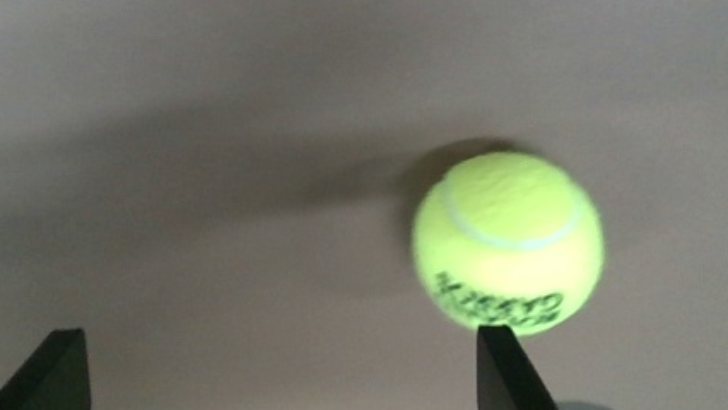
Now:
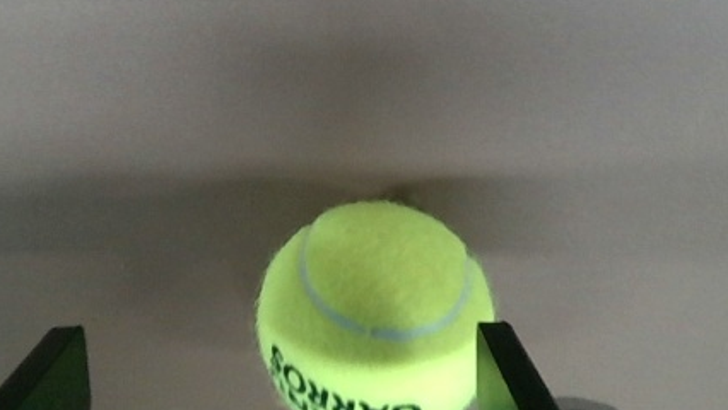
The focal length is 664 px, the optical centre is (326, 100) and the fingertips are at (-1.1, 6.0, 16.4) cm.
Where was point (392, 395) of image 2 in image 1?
[540, 289]
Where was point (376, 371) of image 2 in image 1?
[527, 274]
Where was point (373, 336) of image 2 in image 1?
[520, 250]
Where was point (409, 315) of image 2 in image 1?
[540, 231]
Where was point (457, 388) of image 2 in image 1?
[586, 275]
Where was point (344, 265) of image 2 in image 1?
[485, 204]
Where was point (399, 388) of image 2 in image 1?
[544, 283]
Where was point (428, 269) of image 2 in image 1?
[545, 195]
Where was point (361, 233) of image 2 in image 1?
[490, 178]
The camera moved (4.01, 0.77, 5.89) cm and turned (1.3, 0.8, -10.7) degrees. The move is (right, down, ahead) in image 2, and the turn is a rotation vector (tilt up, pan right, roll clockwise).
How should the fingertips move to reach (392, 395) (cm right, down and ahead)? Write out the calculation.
Same point in image 1: (540, 289)
Lens distortion: small
With the camera's turn undone = (540, 289) rotated by (-1.3, -0.8, 10.7) degrees = (491, 340)
Shift in x = 491 - 392 = 99 px
Pixels from centre = 491 - 326 = 165 px
Depth = (focal length * move right - pixels from centre * move ahead) / shift = (664 * 4.01 - 165 * 5.89) / 99 = (2662.64 - 971.85) / 99 = 1690.79 / 99 = 17.1 cm
Right of the camera = (x - centre x) * depth / focal length = (392 - 326) * 17.1 / 664 = 1.7 cm
Down from the camera = (y - centre y) * depth / focal length = (395 - 100) * 17.1 / 664 = 7.6 cm
Offset = (right, down, depth) - fingertips = (1.7, 7.6, 17.1) - (-1.1, 6.0, 16.4) = (2.8, 1.6, 0.7) cm
Would closing now pinch that exact spot? no
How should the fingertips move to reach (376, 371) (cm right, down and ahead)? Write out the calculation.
Same point in image 1: (527, 274)
Lens distortion: small
With the camera's turn undone = (527, 274) rotated by (-1.3, -0.8, 10.7) degrees = (481, 323)
Shift in x = 481 - 376 = 105 px
Pixels from centre = 481 - 326 = 155 px
Depth = (focal length * move right - pixels from centre * move ahead) / shift = (664 * 4.01 - 155 * 5.89) / 105 = (2662.64 - 912.95) / 105 = 1749.69 / 105 = 16.7 cm
Right of the camera = (x - centre x) * depth / focal length = (376 - 326) * 16.7 / 664 = 1.3 cm
Down from the camera = (y - centre y) * depth / focal length = (371 - 100) * 16.7 / 664 = 6.8 cm
Offset = (right, down, depth) - fingertips = (1.3, 6.8, 16.7) - (-1.1, 6.0, 16.4) = (2.4, 0.8, 0.3) cm
Would closing now pinch that exact spot? maybe
